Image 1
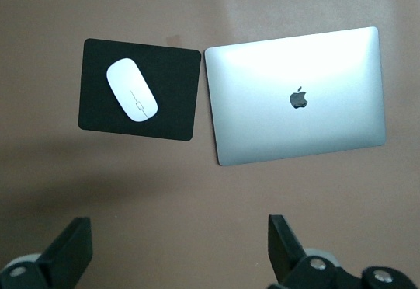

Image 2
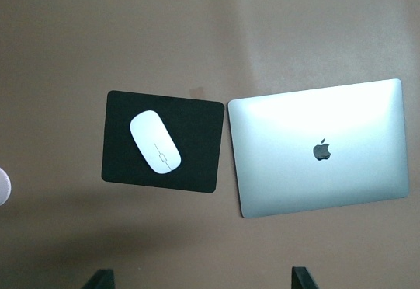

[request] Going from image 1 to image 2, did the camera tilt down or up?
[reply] up
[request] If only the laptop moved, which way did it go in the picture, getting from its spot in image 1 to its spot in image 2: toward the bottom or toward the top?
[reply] toward the bottom
